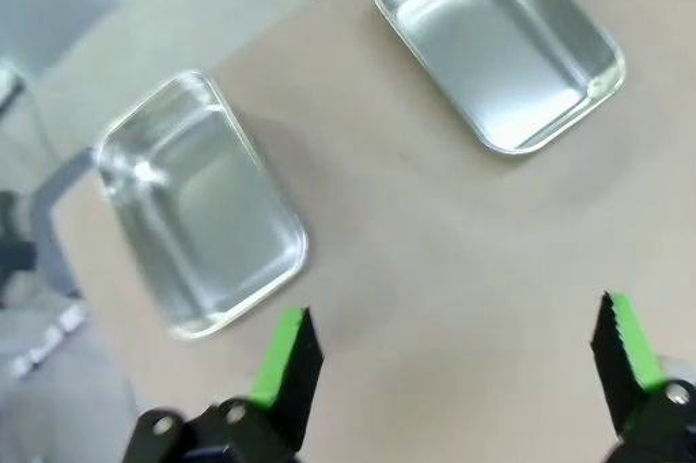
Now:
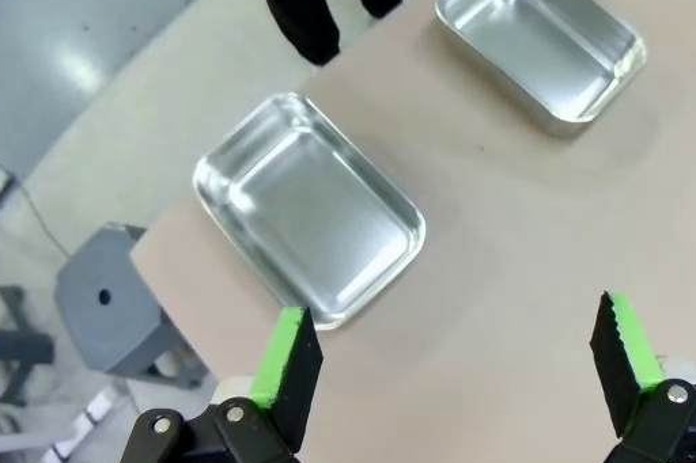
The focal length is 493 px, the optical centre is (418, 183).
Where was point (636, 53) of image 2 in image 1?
[616, 73]
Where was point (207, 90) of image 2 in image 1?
[217, 17]
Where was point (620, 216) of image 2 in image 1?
[553, 267]
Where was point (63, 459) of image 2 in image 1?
[34, 365]
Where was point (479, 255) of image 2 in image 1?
[376, 282]
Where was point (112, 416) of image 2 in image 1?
[83, 328]
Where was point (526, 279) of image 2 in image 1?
[424, 318]
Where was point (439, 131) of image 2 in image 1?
[362, 130]
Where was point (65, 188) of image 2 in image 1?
[68, 100]
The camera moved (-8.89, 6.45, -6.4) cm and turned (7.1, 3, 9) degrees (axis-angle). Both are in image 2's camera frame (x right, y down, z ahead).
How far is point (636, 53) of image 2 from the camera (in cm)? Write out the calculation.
Match in image 1: (616, 73)
Lens distortion: too large to triangulate
Estimated depth ~ 42.6 cm
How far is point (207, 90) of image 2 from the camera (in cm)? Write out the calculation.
Match in image 1: (217, 17)
Lens distortion: too large to triangulate
Estimated depth ~ 151.9 cm
